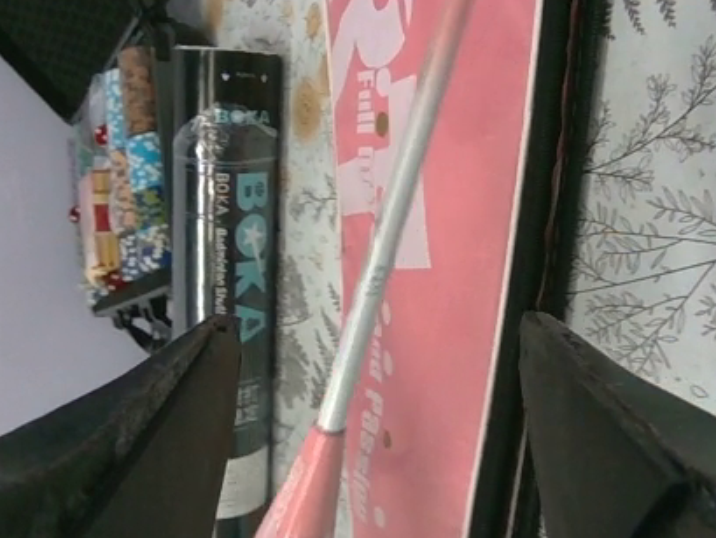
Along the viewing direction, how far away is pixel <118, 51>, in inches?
25.1 inches.
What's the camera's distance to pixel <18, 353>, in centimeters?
81.7 centimeters.
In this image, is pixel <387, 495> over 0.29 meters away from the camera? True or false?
True.
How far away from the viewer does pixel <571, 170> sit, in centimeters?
28.3 centimeters.
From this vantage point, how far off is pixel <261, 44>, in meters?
0.525 meters.
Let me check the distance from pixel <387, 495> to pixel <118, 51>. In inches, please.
17.9 inches.
